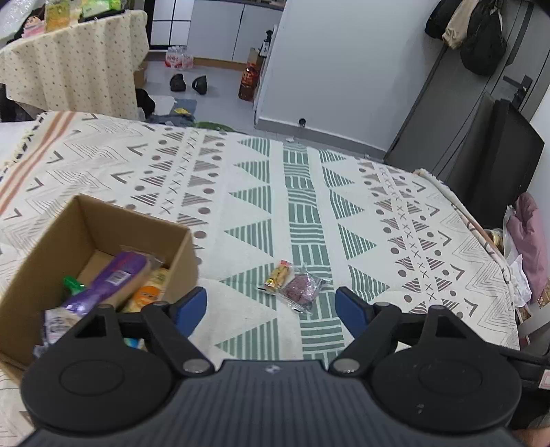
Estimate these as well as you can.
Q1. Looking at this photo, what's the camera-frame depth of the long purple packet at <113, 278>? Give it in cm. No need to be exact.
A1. 20 cm

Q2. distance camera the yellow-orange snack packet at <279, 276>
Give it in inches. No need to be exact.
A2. 13 in

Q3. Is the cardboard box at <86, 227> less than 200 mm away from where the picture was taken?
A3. no

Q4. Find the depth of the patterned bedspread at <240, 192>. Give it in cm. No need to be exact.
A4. 42 cm

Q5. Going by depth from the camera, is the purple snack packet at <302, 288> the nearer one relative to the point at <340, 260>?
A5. yes

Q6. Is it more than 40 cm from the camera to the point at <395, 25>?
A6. yes

